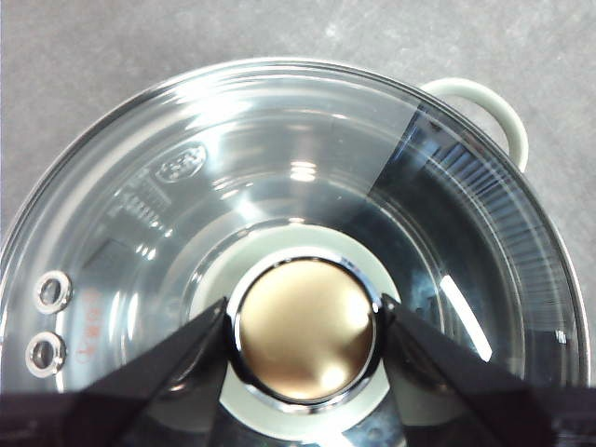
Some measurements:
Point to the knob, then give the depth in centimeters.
(306, 330), 12.9 centimetres
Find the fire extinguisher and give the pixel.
I'd need a view that shows the fire extinguisher, and this one doesn't.
